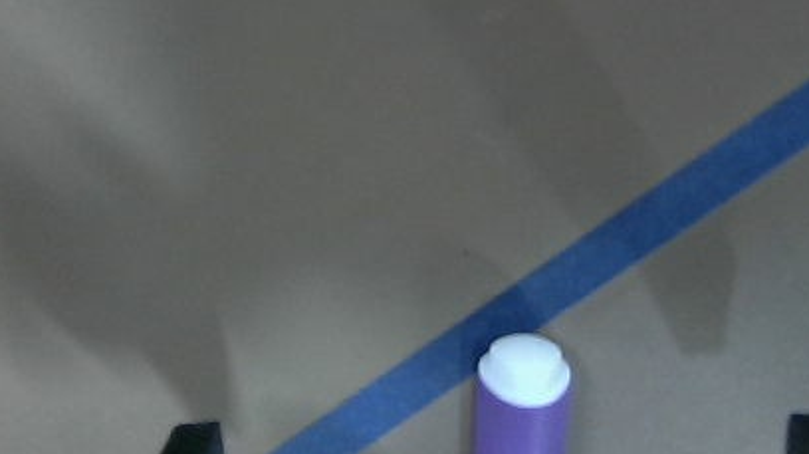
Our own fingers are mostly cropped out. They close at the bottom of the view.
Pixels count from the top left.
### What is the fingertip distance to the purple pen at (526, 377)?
1.8 cm

